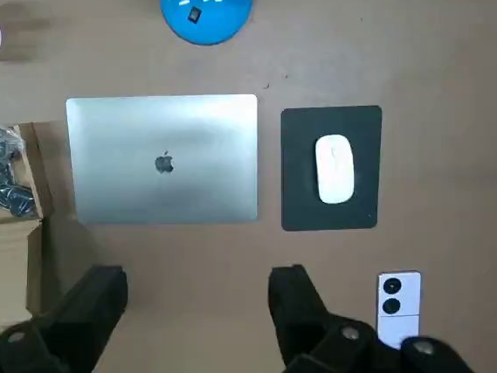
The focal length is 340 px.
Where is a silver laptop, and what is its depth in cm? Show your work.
Pixel: (158, 159)
Opposite edges: (72, 162), (257, 158)
Size in pixels = sqrt((257 - 72)^2 + (162 - 158)^2) = 185 px
Real size: about 30.5 cm
Distance from the camera = focal length * real size / size in pixels = 340 * 30.5 / 185 = 56.1 cm
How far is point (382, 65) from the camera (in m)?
0.53
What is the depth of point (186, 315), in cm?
61.0
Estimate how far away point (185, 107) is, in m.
0.54
